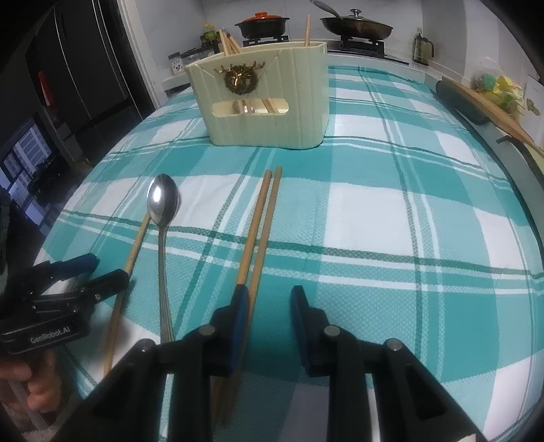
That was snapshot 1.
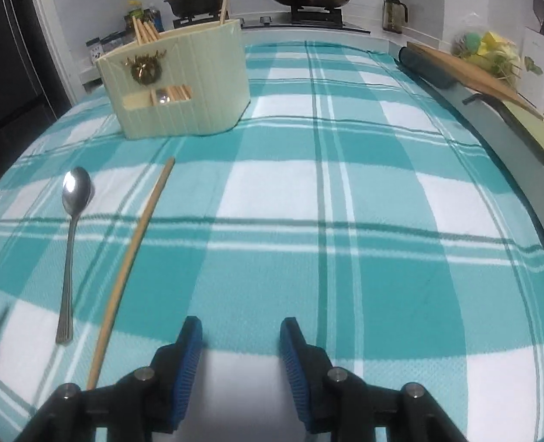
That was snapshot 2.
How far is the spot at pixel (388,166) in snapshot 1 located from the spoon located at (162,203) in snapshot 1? 24.9 centimeters.
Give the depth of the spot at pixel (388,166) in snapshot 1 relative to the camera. 20.0 centimeters.
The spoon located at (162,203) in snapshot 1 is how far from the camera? 19.3 centimeters.
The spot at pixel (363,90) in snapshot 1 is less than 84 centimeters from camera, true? Yes.
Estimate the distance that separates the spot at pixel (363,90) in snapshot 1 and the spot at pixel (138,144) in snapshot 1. 51.0 centimeters.
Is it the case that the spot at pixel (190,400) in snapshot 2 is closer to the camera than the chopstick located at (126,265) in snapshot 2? Yes.
